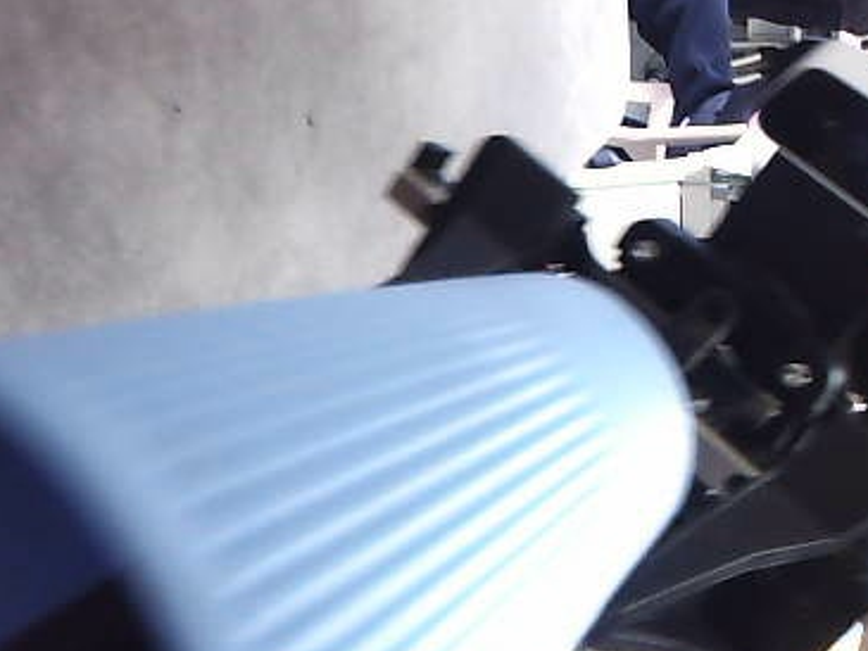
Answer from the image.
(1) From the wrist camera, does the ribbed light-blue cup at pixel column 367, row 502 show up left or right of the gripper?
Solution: left
